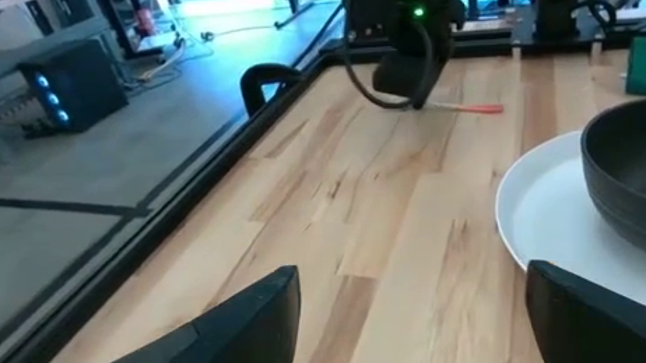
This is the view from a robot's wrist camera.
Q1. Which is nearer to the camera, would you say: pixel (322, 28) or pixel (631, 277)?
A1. pixel (631, 277)

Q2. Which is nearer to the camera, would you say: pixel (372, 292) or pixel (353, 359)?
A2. pixel (353, 359)

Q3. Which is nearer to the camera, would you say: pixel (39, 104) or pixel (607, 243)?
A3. pixel (607, 243)

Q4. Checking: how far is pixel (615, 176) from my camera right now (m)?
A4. 0.322

